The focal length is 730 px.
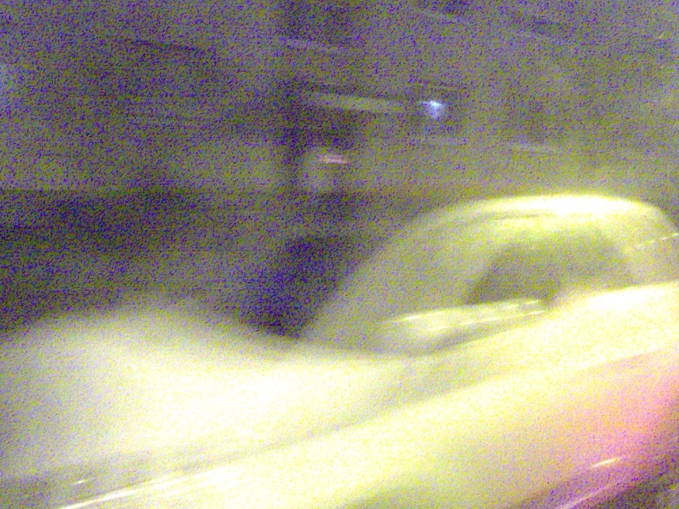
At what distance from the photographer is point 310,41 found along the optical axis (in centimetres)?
1473

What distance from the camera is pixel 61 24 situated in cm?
1083

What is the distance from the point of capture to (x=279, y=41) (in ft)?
45.4

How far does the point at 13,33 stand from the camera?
11329mm

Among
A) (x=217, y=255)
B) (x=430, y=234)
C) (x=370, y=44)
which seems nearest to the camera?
(x=430, y=234)

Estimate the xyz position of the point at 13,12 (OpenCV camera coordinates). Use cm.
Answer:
(-502, -361, 1125)

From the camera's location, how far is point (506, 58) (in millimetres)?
17255

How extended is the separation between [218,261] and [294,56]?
38.6 feet

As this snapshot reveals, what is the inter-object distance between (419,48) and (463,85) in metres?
1.64

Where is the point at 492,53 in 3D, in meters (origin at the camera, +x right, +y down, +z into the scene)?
(3.73, -4.66, 17.01)

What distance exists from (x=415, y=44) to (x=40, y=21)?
769 centimetres

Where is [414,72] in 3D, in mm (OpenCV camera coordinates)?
(1692, -3881, 15765)

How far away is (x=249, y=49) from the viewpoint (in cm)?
1352

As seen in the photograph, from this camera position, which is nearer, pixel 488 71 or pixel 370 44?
pixel 370 44

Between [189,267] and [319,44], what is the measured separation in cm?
1227

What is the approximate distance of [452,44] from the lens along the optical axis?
53.3ft

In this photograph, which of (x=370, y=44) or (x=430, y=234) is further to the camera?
(x=370, y=44)

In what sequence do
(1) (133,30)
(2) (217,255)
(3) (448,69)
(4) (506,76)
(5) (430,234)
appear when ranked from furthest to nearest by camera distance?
(4) (506,76) > (3) (448,69) > (1) (133,30) > (2) (217,255) > (5) (430,234)

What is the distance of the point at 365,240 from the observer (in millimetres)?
2990

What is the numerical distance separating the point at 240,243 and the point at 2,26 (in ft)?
32.3

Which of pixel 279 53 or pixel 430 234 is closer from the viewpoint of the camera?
pixel 430 234

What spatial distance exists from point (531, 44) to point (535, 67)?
1.81ft

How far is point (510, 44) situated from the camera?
17.3 meters
